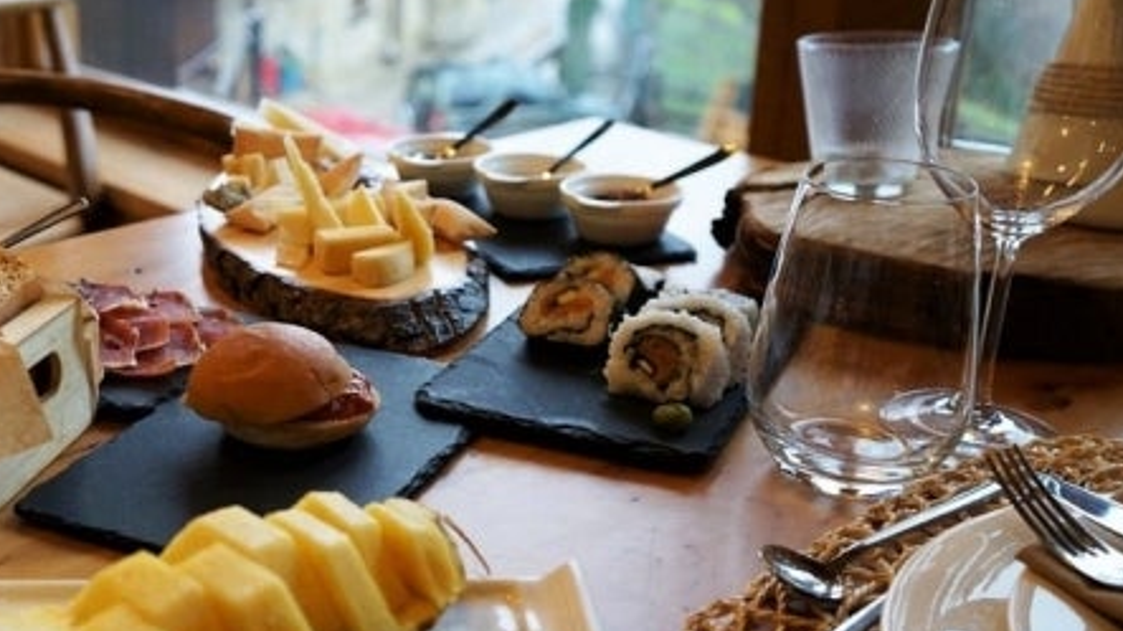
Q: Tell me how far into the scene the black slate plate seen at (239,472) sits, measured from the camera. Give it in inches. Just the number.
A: 30.1
